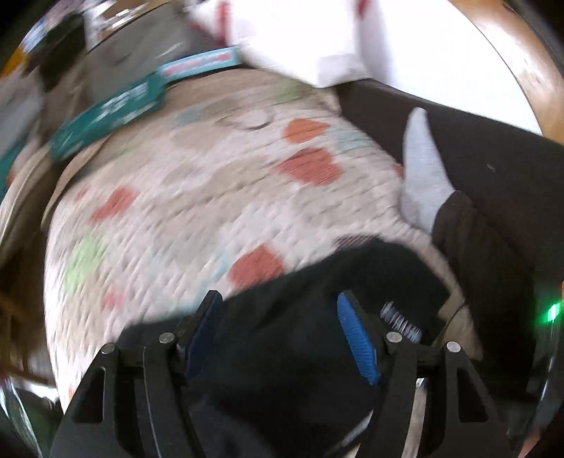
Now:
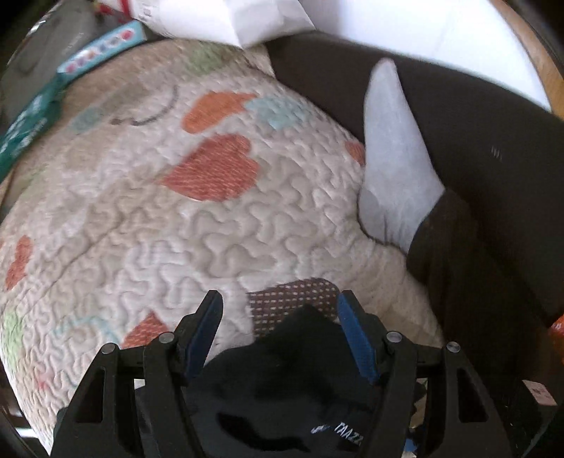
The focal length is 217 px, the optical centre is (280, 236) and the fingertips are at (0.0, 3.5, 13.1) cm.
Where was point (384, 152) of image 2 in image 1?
[415, 168]
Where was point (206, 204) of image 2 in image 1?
[307, 186]
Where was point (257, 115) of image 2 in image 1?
[334, 139]
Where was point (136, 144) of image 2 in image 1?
[245, 142]
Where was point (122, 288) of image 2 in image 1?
[240, 227]
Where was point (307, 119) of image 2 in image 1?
[366, 145]
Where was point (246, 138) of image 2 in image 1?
[329, 152]
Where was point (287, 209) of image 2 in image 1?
[356, 195]
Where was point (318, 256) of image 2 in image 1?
[376, 223]
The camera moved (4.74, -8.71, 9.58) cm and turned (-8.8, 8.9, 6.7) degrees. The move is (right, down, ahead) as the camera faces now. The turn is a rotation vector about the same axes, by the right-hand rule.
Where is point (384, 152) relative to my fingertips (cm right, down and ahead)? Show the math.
Same point in image 1: (415, 168)
Lens distortion: too large to triangulate
Estimated depth ≈ 19.7 cm
Right of the camera ≈ 10.9 cm
Down from the camera ≈ -8.8 cm
From the fingertips = (right, down, depth) − fingertips = (10.9, -8.8, 19.7) − (0.0, 3.5, 13.1) = (10.9, -12.3, 6.6) cm
Between the fingers? no
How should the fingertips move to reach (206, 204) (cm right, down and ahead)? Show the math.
Same point in image 1: (307, 186)
Lens distortion: too large to triangulate
Estimated depth ≈ 18.5 cm
Right of the camera ≈ -6.6 cm
Down from the camera ≈ -2.9 cm
From the fingertips = (right, down, depth) − fingertips = (-6.6, -2.9, 18.5) − (0.0, 3.5, 13.1) = (-6.6, -6.4, 5.4) cm
Between the fingers? no
